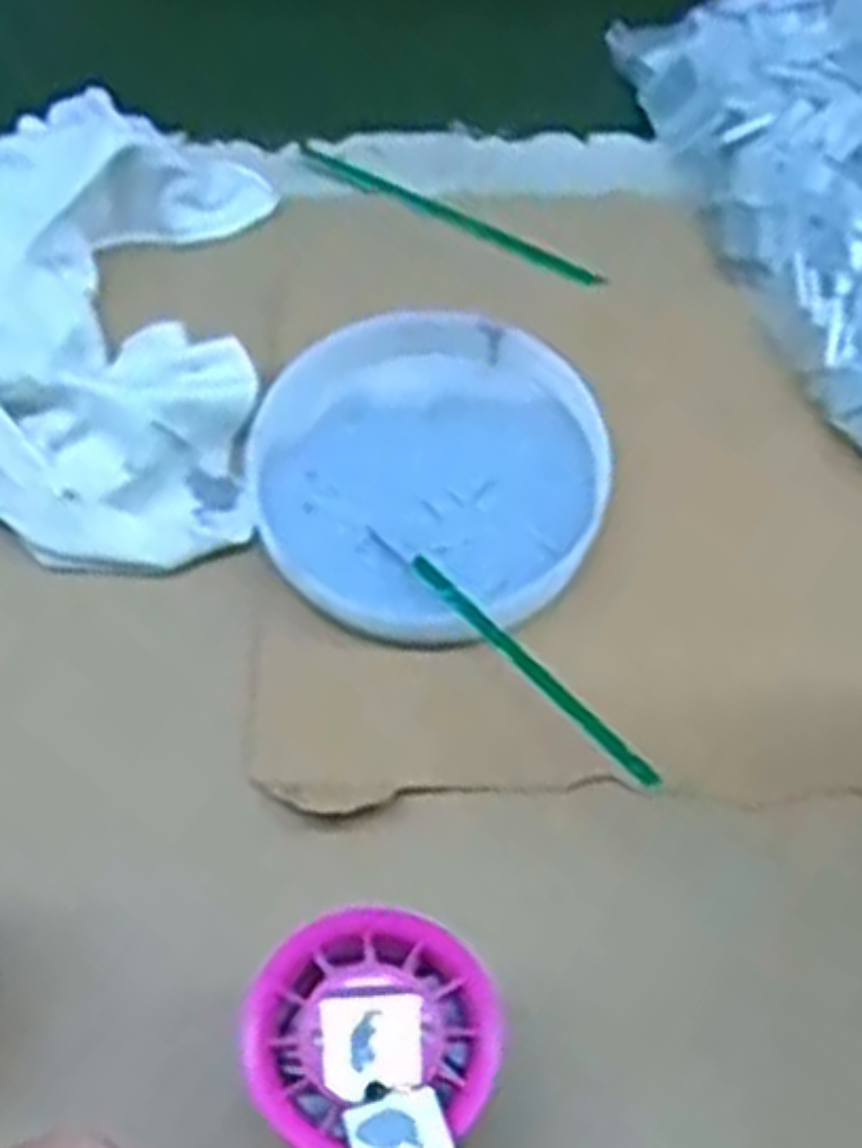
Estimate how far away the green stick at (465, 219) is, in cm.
48.6
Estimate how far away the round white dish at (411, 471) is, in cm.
43.5
